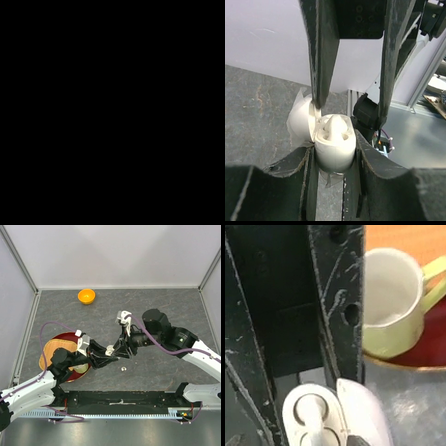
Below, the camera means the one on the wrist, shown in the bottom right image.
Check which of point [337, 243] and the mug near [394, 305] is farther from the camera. The mug near [394, 305]
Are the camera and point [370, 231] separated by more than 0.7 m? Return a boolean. False
